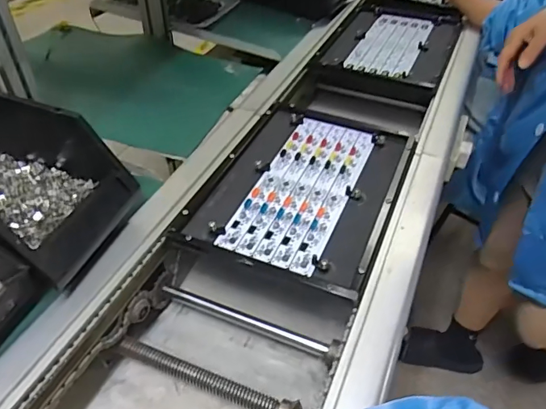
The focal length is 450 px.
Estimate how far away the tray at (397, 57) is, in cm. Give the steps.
Edges: (324, 49), (442, 76)
Real span ≈ 25.2 cm
Span in the image = √((442 − 324)² + (76 − 49)²) = 121 px
Distance from the camera = focal length × real span ÷ span in the image = 450 × 25.2 ÷ 121 = 93.7 cm
